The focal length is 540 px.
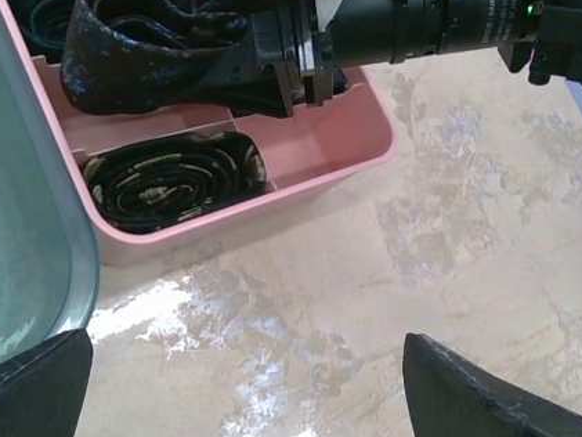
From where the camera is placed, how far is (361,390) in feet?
1.37

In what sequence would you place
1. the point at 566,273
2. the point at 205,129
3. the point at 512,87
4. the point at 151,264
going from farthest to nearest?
the point at 512,87
the point at 566,273
the point at 151,264
the point at 205,129

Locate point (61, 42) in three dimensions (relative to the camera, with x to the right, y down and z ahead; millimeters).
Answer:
(-138, -106, 326)

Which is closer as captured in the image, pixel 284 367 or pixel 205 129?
pixel 205 129

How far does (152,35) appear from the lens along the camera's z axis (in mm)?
294

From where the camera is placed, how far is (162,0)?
28.9 centimetres

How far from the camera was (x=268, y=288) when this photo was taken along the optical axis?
410 mm

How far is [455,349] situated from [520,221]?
178 millimetres

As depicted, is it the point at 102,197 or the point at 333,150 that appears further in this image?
the point at 333,150

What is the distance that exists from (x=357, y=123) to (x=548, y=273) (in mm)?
291

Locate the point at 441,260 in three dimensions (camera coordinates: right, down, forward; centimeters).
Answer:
(14.0, 4.0, 50.3)

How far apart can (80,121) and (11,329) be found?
0.502 ft

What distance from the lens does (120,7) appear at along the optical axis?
0.929ft

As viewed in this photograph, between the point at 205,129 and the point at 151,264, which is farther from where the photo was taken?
the point at 151,264

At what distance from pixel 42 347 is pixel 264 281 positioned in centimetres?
29.1

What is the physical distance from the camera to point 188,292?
0.38 metres

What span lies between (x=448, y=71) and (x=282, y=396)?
1.326 ft

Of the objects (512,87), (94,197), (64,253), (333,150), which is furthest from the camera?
(512,87)

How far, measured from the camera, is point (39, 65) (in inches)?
12.20

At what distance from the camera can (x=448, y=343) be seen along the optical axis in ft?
1.56

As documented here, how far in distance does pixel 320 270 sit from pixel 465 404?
33.6cm

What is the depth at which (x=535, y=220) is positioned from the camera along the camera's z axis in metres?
0.59

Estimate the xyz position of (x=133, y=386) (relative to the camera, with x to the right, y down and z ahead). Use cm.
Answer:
(-10.2, 10.9, 34.0)
